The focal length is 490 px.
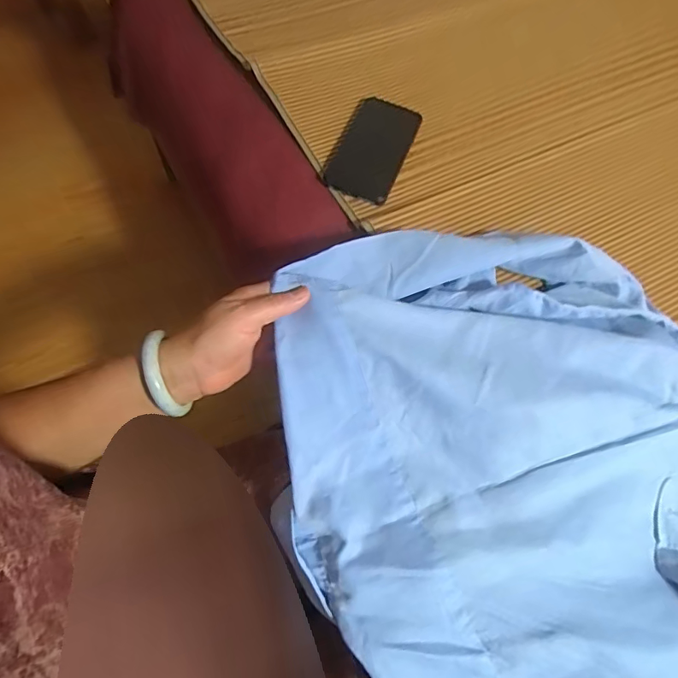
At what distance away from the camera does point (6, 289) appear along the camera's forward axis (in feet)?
3.448

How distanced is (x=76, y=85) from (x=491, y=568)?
1431mm

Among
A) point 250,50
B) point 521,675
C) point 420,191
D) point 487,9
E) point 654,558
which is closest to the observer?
point 521,675

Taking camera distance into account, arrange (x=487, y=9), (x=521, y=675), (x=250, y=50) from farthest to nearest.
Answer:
(x=487, y=9)
(x=250, y=50)
(x=521, y=675)

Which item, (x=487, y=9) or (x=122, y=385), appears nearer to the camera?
(x=122, y=385)

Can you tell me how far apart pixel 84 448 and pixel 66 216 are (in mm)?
869

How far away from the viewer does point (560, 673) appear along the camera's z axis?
14.38 inches

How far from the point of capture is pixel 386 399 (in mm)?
426

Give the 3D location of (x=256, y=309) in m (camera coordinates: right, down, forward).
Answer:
(-0.066, -0.023, 0.397)

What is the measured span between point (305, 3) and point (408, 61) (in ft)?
0.650

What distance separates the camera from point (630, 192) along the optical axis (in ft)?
2.092

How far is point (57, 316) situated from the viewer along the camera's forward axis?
1064 millimetres

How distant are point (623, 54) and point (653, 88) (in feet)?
0.247

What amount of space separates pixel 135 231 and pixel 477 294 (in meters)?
0.820

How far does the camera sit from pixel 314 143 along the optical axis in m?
0.633

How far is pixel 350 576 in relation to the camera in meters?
0.381

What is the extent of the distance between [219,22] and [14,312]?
0.731 metres

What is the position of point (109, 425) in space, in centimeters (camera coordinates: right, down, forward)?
(-18.7, 7.1, 40.3)

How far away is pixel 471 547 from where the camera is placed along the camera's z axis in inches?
15.52

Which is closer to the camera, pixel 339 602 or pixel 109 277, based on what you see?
pixel 339 602

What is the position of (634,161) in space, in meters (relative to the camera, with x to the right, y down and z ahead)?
(0.393, -0.236, 0.658)

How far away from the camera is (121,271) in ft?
3.479

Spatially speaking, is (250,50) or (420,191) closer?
(420,191)
